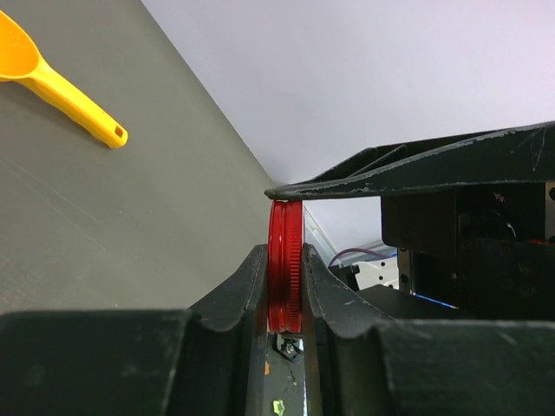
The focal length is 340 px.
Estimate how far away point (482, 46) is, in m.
0.579
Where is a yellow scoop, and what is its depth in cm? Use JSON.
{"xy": [23, 65], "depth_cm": 28.9}
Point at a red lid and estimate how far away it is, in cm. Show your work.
Pixel: (286, 217)
Edge pixels: (284, 331), (286, 202)
Span in pixels = √((286 − 284)² + (331 − 202)²) = 129 px
True span ≈ 5.3 cm
Depth = focal length × true span / span in pixels = 340 × 5.3 / 129 = 14.0 cm
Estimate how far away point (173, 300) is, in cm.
39.5
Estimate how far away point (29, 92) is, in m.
0.325
